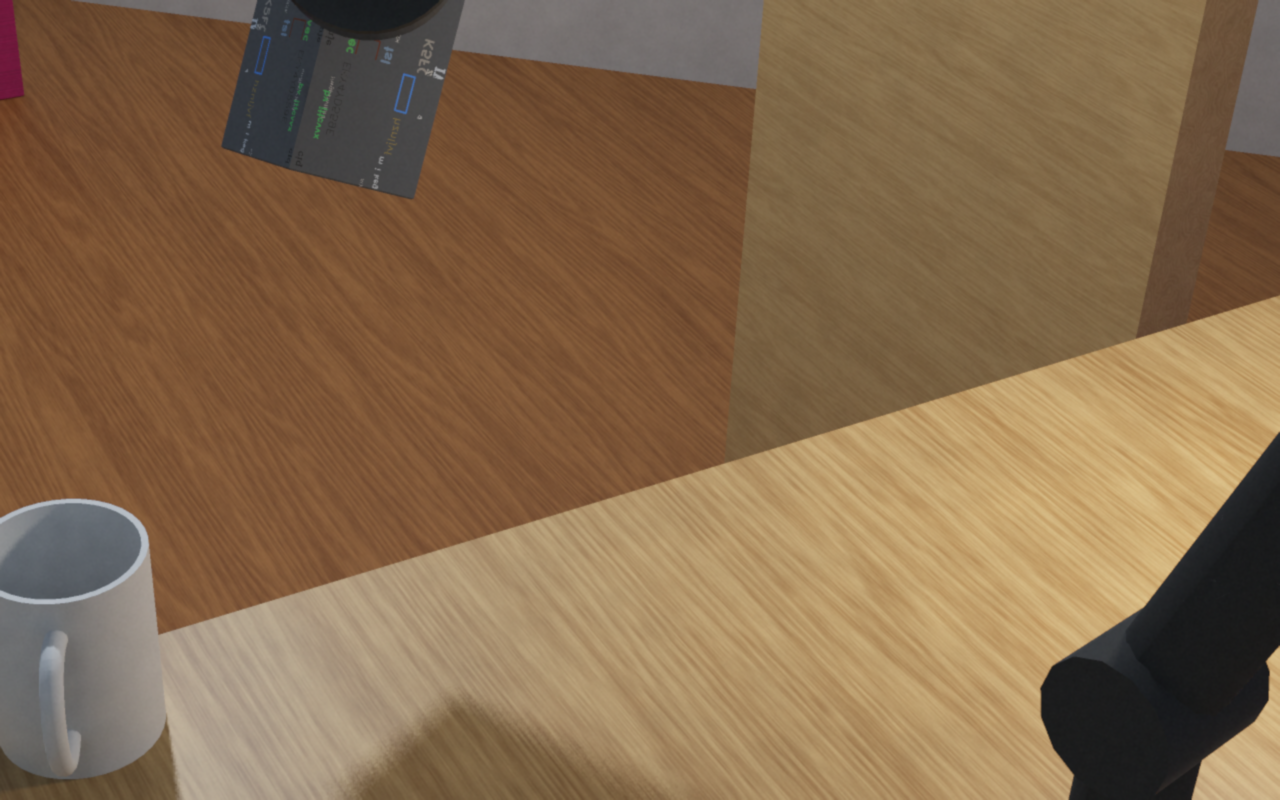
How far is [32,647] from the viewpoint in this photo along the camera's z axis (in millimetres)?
887

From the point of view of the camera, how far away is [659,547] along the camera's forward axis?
1094 millimetres

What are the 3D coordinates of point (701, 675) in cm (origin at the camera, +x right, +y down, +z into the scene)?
(3.0, 13.5, 100.9)

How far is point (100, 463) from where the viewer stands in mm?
2733

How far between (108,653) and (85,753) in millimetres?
55

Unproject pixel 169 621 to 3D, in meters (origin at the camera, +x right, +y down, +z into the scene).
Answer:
(-0.563, 0.265, 2.468)

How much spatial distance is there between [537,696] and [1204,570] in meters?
0.404

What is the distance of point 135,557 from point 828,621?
1.135ft

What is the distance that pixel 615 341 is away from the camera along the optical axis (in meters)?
3.054

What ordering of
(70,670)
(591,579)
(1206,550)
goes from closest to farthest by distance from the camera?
(1206,550) → (70,670) → (591,579)

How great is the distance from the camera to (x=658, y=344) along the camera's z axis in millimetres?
3052

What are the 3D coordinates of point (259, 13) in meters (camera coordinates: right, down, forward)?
(-0.179, -0.182, 0.971)

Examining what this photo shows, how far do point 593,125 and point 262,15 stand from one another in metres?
2.715

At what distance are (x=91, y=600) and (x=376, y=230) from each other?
8.060ft

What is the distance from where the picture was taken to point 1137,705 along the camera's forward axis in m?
0.699

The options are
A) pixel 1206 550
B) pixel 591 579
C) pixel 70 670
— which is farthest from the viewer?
pixel 591 579

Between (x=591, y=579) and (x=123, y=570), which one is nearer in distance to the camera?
(x=123, y=570)

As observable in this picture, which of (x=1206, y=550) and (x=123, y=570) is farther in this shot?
(x=123, y=570)

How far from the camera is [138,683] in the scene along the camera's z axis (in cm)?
92.3

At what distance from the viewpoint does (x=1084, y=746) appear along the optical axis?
726 millimetres

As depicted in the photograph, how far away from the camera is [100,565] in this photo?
953mm

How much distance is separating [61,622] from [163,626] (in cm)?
162.2

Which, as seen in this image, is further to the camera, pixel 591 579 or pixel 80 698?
pixel 591 579
